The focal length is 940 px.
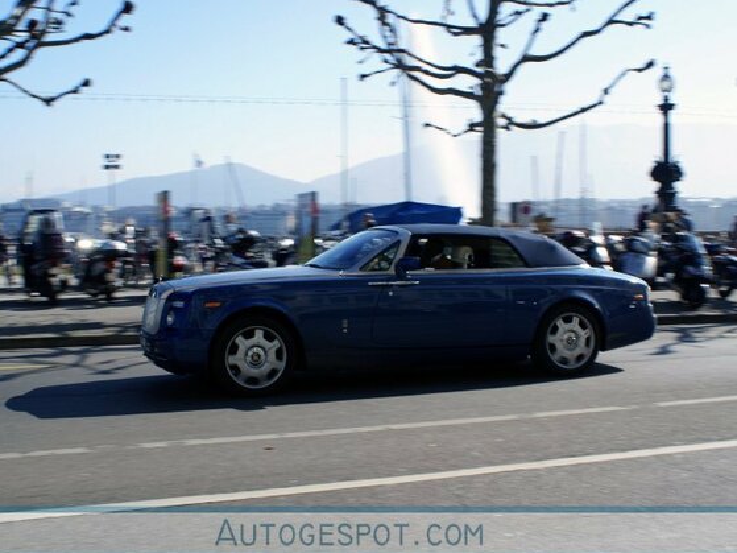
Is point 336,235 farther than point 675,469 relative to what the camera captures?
Yes

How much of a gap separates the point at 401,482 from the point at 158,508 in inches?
55.6

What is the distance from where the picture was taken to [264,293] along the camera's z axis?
8.29 metres

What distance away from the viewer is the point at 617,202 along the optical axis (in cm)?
3789

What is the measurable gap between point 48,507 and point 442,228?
513cm

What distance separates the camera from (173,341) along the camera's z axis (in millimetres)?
8116

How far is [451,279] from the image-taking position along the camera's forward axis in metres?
8.91

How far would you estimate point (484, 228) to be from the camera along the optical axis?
31.0ft

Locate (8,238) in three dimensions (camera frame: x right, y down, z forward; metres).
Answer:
(-9.05, -0.96, 23.69)

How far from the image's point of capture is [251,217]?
106 ft

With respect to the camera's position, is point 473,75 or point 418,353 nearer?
point 418,353

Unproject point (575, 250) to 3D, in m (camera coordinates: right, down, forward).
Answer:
(4.16, -0.53, 18.86)

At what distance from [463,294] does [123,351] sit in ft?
16.2

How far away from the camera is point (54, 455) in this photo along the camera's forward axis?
6253 mm

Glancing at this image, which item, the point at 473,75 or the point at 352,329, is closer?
the point at 352,329

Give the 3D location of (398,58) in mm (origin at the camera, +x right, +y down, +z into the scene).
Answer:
(585, -4196, 18112)

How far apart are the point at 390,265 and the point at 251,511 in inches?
160

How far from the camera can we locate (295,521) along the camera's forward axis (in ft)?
15.9

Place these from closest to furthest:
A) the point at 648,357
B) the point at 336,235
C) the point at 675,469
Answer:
the point at 675,469, the point at 648,357, the point at 336,235

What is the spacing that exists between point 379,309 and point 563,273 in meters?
2.05

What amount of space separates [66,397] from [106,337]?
13.3 feet

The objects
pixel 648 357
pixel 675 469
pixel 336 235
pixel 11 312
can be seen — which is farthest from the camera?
pixel 336 235

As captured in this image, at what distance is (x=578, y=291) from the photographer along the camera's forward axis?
30.6 feet
